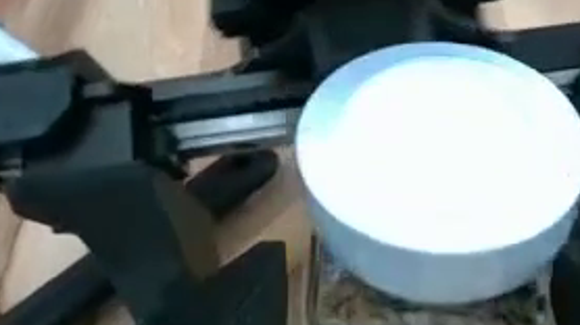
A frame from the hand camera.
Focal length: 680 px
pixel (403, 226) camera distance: 9cm
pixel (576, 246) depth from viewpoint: 10cm
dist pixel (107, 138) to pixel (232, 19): 4cm
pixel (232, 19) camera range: 14cm
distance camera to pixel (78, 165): 13cm
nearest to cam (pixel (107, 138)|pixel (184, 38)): Pixel (107, 138)
